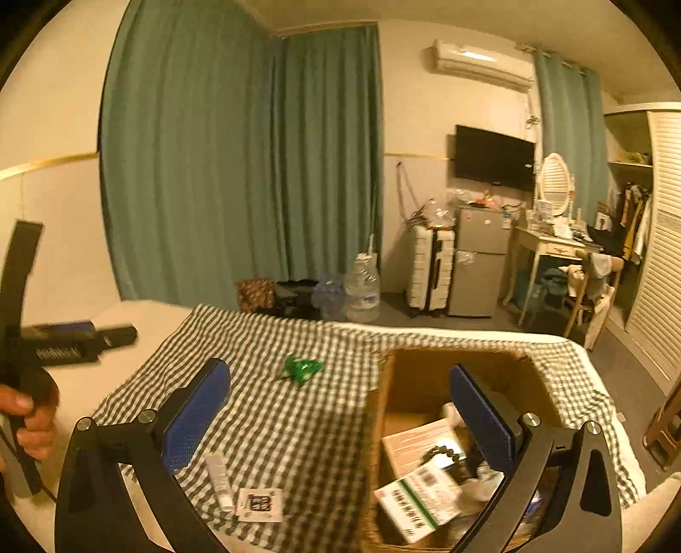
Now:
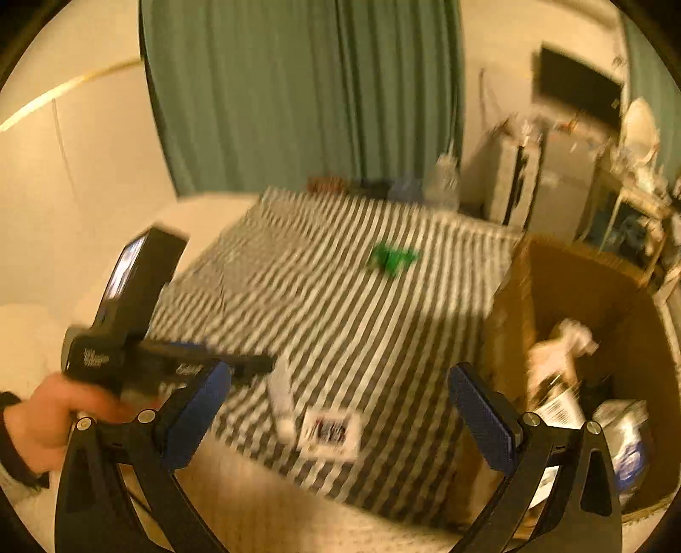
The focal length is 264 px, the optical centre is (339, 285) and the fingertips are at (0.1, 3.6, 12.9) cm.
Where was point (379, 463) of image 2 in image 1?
[300, 523]
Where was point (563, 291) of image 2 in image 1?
[426, 384]
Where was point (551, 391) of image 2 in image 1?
[427, 461]
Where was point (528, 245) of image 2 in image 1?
[394, 352]
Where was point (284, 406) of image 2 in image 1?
[223, 486]
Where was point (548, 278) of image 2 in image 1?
[411, 376]
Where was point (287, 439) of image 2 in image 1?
[228, 509]
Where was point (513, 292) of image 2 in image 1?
[378, 392]
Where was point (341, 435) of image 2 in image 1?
[268, 505]
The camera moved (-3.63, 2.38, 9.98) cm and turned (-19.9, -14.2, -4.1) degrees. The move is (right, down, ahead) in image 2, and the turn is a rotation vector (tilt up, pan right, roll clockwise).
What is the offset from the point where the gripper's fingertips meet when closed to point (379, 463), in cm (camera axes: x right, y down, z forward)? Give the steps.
In image 1: (300, 523)
Lens distortion: too large to triangulate
Depth by eye: about 20.6 cm
Right of the camera: about 3.7 cm
Down from the camera: about 16.8 cm
From the fingertips = (right, down, depth) - fingertips = (3.7, 16.8, 20.6) - (0.1, 3.6, 12.9) = (3.6, 13.2, 7.7) cm
Between the fingers? no
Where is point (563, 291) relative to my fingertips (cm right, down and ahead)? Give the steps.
In image 1: (426, 384)
Lens distortion: too large to triangulate
Depth by eye: about 21.5 cm
Right of the camera: about 25.0 cm
Down from the camera: about 0.7 cm
From the fingertips = (right, down, depth) - fingertips = (25.0, 0.7, 21.5) - (0.1, 3.6, 12.9) = (24.9, -2.9, 8.6) cm
Between the fingers? no
